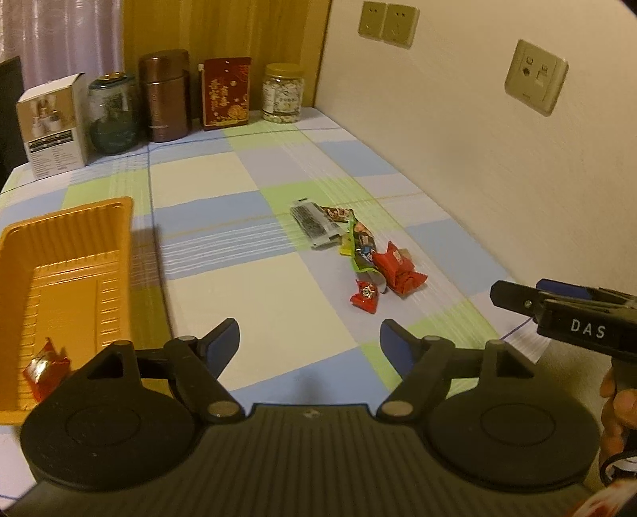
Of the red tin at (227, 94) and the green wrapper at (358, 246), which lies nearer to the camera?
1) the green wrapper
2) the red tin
1
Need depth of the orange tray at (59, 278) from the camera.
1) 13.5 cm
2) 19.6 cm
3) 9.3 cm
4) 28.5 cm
4
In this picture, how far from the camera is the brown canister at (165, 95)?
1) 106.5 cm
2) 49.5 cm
2
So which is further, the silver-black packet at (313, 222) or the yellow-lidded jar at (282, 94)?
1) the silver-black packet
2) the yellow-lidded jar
2
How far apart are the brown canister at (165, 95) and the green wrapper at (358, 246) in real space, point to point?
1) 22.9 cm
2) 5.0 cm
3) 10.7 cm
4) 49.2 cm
4
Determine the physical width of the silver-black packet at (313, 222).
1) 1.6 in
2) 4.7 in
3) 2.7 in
1
